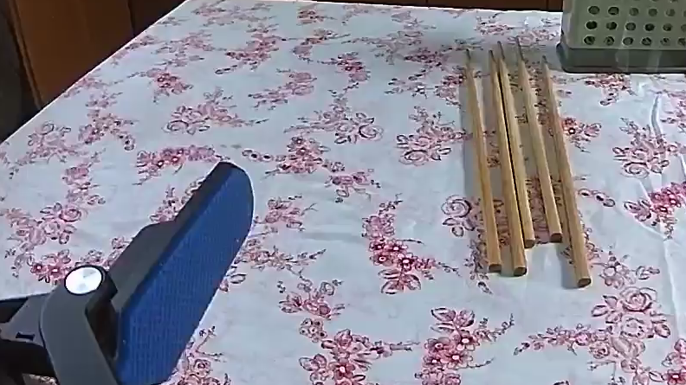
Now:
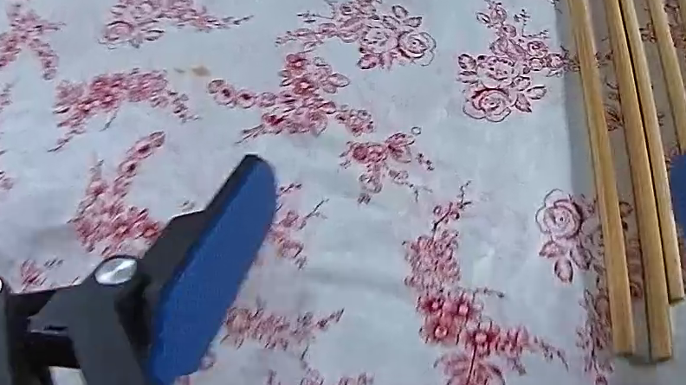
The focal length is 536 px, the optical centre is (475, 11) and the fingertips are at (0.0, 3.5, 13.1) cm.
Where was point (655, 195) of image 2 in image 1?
[516, 196]
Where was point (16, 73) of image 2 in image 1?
[103, 146]
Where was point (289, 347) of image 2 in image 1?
[292, 268]
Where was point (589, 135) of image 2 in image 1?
[476, 170]
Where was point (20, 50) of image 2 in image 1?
[103, 134]
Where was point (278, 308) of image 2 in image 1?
[286, 250]
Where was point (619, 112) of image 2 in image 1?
[498, 158]
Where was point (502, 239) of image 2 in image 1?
[421, 217]
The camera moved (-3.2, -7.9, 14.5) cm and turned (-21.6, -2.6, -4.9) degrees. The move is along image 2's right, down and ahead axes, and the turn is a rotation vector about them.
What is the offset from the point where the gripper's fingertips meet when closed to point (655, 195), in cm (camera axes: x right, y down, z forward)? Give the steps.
Match in image 1: (516, 196)
Lens distortion: large, but it mostly cancels out here
Corrected for the turn = (516, 196) rotated by (21.6, 2.6, 4.9) degrees = (531, -9)
Parallax in y = -9 - 195 = -204 px
Pixels from centre = -9 - 11 = -20 px
Depth = (focal length × move down - pixels from centre × move ahead) / parallax = (536 × (-7.9) - (-20) × 14.5) / (-204) = (-4234.4 - (-290)) / (-204) = -3944.4 / (-204) = 19.3 cm
Right of the camera ≈ 7.1 cm
Down from the camera ≈ 7.3 cm
From the fingertips = (right, down, depth) - fingertips = (7.1, 7.3, 19.3) - (0.0, 3.5, 13.1) = (7.1, 3.8, 6.2) cm
Between the fingers? no
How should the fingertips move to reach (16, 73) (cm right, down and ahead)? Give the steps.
Match in image 1: (103, 146)
Lens distortion: too large to triangulate
Estimated depth ≈ 19.2 cm
Right of the camera ≈ -22.8 cm
Down from the camera ≈ 3.1 cm
From the fingertips = (right, down, depth) - fingertips = (-22.8, 3.1, 19.2) - (0.0, 3.5, 13.1) = (-22.8, -0.4, 6.1) cm
Between the fingers? no
